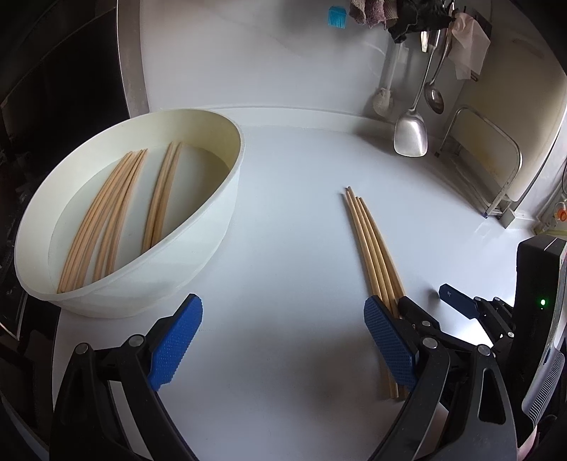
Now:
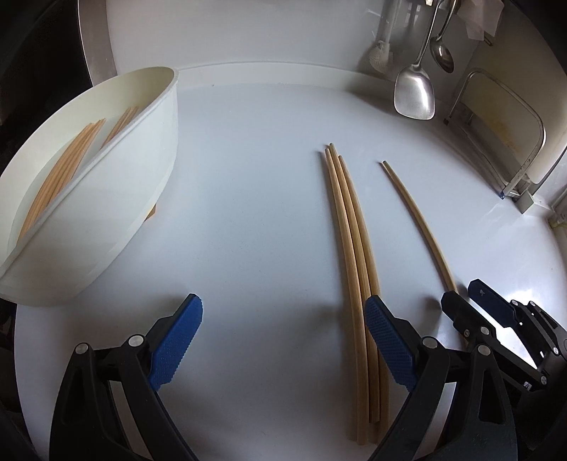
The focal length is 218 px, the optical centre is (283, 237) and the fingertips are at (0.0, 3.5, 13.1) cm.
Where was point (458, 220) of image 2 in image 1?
[447, 240]
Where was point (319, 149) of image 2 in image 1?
[341, 191]
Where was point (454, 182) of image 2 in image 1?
[443, 209]
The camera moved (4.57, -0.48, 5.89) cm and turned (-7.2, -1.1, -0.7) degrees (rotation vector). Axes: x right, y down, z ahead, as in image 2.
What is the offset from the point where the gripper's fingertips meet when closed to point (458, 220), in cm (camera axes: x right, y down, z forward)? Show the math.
In image 1: (447, 240)
Lens distortion: too large to triangulate
Depth ~ 17.6 cm
Right of the camera ~ 18.5 cm
Down from the camera ~ -1.8 cm
From the fingertips = (right, down, depth) - fingertips = (18.5, -1.8, 17.6) - (0.0, 3.5, 13.1) = (18.5, -5.3, 4.5) cm
Between the fingers? no
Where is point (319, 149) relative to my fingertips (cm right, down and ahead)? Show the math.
In image 1: (341, 191)
Lens distortion: small
Corrected for the turn = (341, 191) rotated by (7.2, 1.1, 0.7) degrees = (348, 162)
Shift in x = 348 - 319 = 29 px
Pixels from centre = 348 - 283 = 65 px
Depth = (focal length * move right - pixels from centre * move ahead) / shift = (218 * 4.57 - 65 * 5.89) / 29 = (996.26 - 382.85) / 29 = 613.41 / 29 = 21.2 cm
Right of the camera ~ 3.8 cm
Down from the camera ~ -9.2 cm
From the fingertips = (right, down, depth) - fingertips = (3.8, -9.2, 21.2) - (0.0, 3.5, 13.1) = (3.8, -12.7, 8.1) cm
Between the fingers? no
